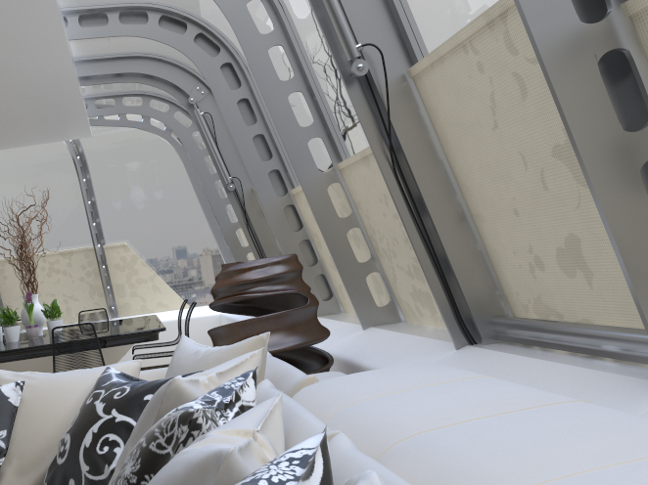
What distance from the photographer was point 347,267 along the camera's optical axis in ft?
17.3

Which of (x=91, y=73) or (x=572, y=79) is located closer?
(x=572, y=79)

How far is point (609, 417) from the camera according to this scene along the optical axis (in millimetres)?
1545

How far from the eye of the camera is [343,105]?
4.89 meters

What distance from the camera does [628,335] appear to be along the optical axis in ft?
8.94

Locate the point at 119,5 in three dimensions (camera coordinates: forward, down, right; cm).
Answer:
(650, -176, -151)

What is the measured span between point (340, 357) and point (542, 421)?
10.9ft

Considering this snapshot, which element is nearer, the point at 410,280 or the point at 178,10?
the point at 410,280

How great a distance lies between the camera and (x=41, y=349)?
24.0 feet

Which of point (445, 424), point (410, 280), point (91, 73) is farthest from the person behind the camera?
point (91, 73)

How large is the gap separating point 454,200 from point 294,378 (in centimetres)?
136

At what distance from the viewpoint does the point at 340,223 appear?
5275mm

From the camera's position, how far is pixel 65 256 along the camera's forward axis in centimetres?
1152

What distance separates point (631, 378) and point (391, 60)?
1738 mm

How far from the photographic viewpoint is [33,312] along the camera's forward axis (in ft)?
28.6

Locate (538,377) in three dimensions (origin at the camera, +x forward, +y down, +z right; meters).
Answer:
(2.92, 0.46, 0.72)

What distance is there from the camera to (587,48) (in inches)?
88.9

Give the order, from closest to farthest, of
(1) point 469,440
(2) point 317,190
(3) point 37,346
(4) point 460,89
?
1. (1) point 469,440
2. (4) point 460,89
3. (2) point 317,190
4. (3) point 37,346

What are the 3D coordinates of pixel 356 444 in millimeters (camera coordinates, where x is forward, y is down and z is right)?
(1784, 420, 68)

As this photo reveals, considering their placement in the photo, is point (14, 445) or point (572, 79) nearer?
point (572, 79)

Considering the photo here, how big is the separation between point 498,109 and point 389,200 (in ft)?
5.18

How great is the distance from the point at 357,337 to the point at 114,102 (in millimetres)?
5877

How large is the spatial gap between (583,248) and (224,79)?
4.30 m
